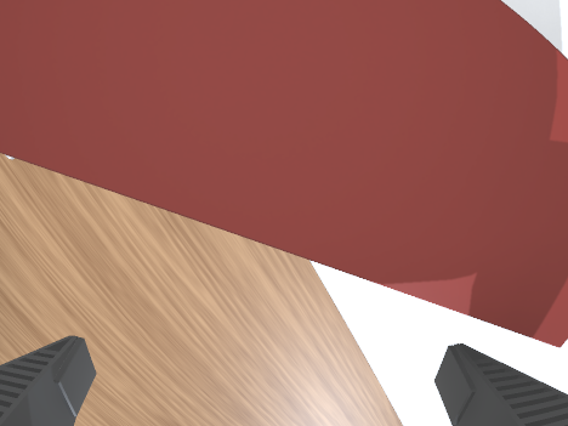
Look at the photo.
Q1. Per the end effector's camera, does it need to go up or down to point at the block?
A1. up

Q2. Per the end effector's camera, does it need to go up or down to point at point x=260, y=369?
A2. down

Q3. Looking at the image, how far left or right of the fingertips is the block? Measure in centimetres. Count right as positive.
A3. 0.5

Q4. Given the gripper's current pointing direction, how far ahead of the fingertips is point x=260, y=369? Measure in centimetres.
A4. 3.6

